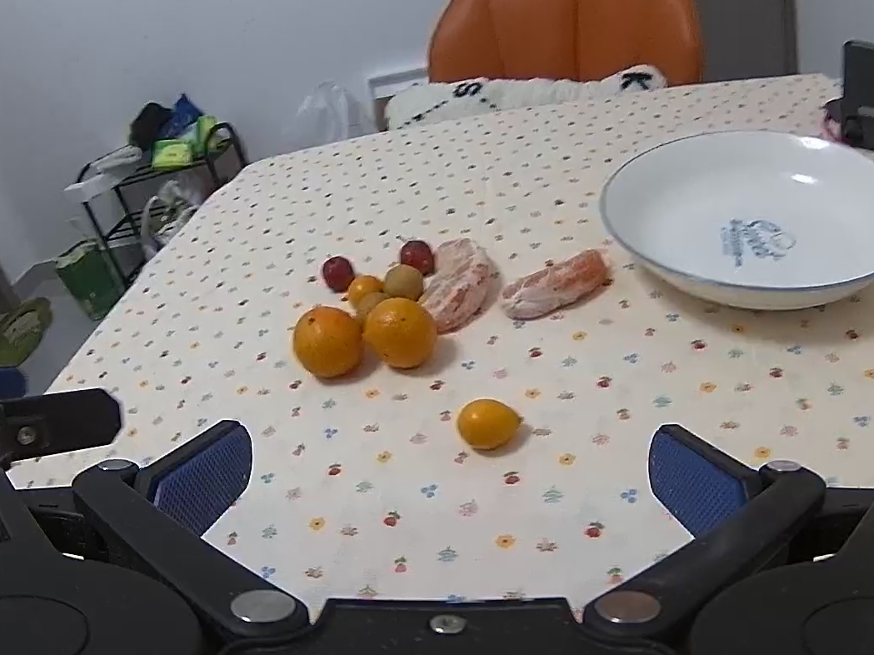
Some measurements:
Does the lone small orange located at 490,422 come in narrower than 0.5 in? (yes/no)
no
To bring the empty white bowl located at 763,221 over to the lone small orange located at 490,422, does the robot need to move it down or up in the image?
down
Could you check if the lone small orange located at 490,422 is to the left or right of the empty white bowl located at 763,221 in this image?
left
